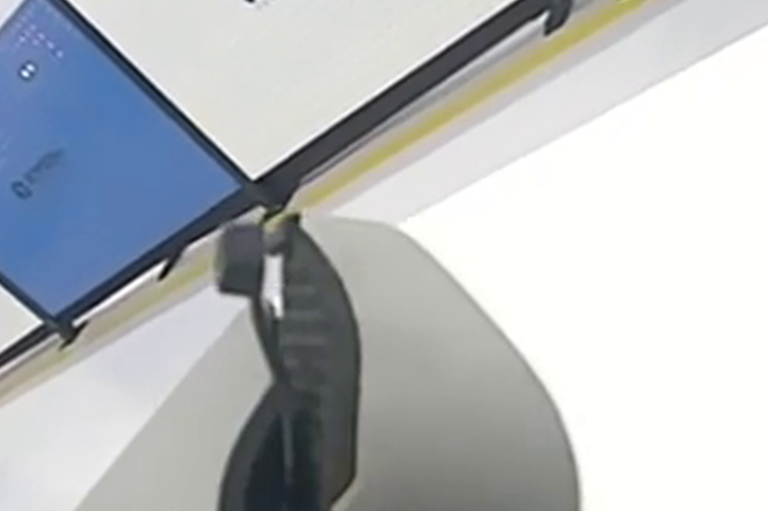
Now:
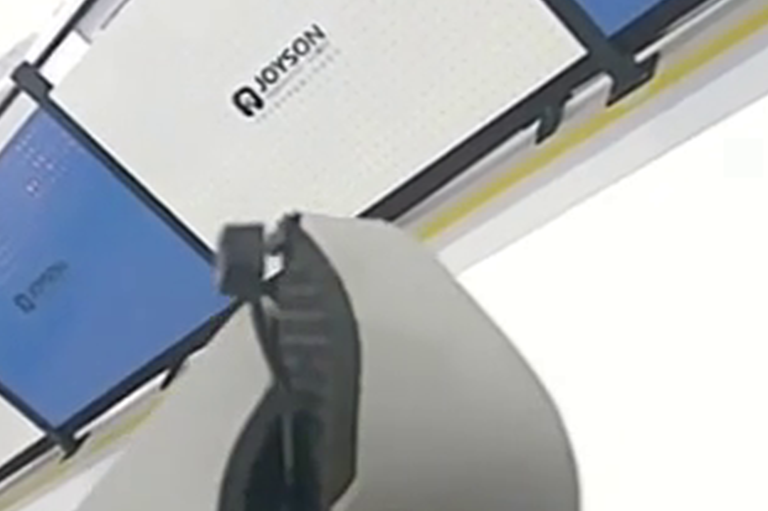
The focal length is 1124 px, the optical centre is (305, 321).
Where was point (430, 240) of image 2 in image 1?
[433, 132]
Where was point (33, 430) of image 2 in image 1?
[30, 319]
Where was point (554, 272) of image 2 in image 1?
[559, 193]
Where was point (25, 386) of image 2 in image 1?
[23, 274]
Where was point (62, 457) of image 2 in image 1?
[60, 345]
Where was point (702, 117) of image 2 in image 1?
[717, 29]
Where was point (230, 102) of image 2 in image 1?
out of view
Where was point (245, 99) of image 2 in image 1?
out of view
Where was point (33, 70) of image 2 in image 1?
out of view
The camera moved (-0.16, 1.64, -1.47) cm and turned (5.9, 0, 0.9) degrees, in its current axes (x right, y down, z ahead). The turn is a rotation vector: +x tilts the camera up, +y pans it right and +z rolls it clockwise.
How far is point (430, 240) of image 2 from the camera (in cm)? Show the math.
Same point in image 1: (433, 132)
Lens distortion: small
Corrected for the turn = (433, 132) rotated by (-5.9, 0, -0.9) degrees = (429, 247)
Parallax in y = 247 − 240 = 7 px, too small to triangulate
Depth ≈ 266.9 cm
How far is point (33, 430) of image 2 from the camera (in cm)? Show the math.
Same point in image 1: (30, 319)
Lens distortion: small
Corrected for the turn = (30, 319) rotated by (-5.9, 0, -0.9) degrees = (29, 439)
Parallax in y = 439 − 430 = 9 px, too small to triangulate
Depth ≈ 368.4 cm
